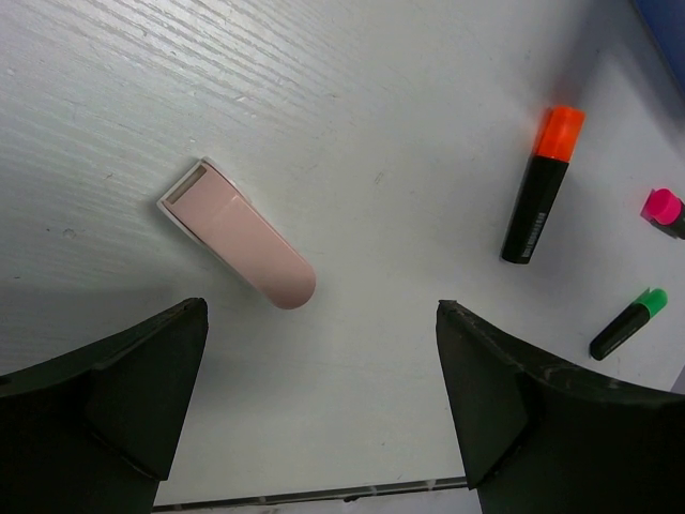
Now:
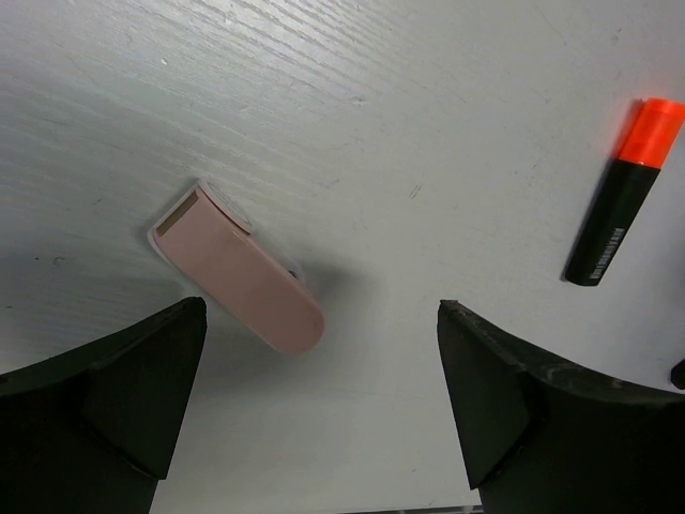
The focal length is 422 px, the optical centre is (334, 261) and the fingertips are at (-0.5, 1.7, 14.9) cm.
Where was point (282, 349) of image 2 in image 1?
[280, 305]
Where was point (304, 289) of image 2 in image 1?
[298, 253]
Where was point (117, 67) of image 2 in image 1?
[132, 57]
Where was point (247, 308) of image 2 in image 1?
[252, 268]
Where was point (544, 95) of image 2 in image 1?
[477, 100]
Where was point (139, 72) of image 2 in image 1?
[151, 62]
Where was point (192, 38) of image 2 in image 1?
[197, 35]
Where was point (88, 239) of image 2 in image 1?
[97, 212]
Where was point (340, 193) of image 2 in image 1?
[318, 177]
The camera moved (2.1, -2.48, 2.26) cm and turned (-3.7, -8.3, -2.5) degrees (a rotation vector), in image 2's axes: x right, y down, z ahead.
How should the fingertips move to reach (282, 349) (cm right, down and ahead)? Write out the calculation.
Same point in image 1: (280, 305)
Lens distortion: small
Without the rotation = (280, 305) rotated by (3.7, 8.3, 2.5) degrees = (340, 276)
Parallax in y = 276 - 349 = -73 px
Pixels from centre = 276 - 261 = 15 px
Depth = (focal length * move down - pixels from centre * move ahead) / parallax = (422 * (-2.48) - 15 * 2.26) / (-73) = (-1046.56 - 33.9) / (-73) = -1080.46 / (-73) = 14.8 cm
Right of the camera = (x - centre x) * depth / focal length = (282 - 334) * 14.8 / 422 = -1.8 cm
Down from the camera = (y - centre y) * depth / focal length = (349 - 261) * 14.8 / 422 = 3.1 cm
From the fingertips = (right, down, depth) - fingertips = (-1.8, 3.1, 14.8) - (-0.5, 1.7, 14.9) = (-1.3, 1.4, -0.1) cm
If I closed now, would that point be between the fingertips? yes
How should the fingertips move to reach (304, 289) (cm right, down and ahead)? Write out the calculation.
Same point in image 1: (298, 253)
Lens distortion: small
Without the rotation = (298, 253) rotated by (3.7, 8.3, 2.5) degrees = (360, 225)
Parallax in y = 225 - 289 = -64 px
Pixels from centre = 225 - 261 = -36 px
Depth = (focal length * move down - pixels from centre * move ahead) / parallax = (422 * (-2.48) - (-36) * 2.26) / (-64) = (-1046.56 - (-81.36)) / (-64) = -965.2 / (-64) = 15.1 cm
Right of the camera = (x - centre x) * depth / focal length = (304 - 334) * 15.1 / 422 = -1.1 cm
Down from the camera = (y - centre y) * depth / focal length = (289 - 261) * 15.1 / 422 = 1.0 cm
From the fingertips = (right, down, depth) - fingertips = (-1.1, 1.0, 15.1) - (-0.5, 1.7, 14.9) = (-0.6, -0.7, 0.2) cm
If I closed now, would that point be between the fingertips? maybe
